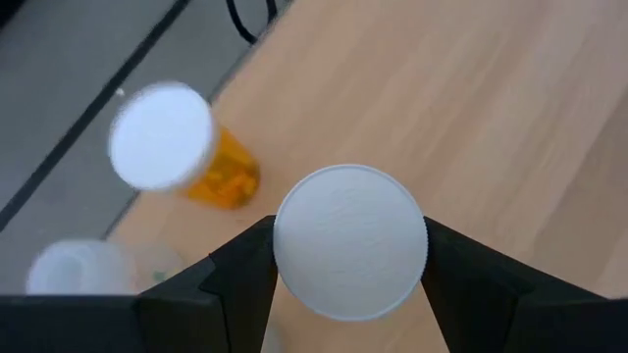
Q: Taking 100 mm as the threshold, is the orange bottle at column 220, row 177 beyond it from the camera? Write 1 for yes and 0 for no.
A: 1
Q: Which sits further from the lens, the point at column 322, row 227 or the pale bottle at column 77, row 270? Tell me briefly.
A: The pale bottle at column 77, row 270 is further away.
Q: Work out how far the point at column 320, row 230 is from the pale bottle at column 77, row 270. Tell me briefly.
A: I get 99 mm.
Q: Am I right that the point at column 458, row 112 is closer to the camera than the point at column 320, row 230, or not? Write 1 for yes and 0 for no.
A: 0
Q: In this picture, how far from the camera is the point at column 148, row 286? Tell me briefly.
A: 154 mm or so.
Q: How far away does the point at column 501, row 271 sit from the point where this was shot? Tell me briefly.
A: The depth is 68 mm.
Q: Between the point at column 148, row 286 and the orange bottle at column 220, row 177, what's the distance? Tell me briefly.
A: My estimate is 67 mm.
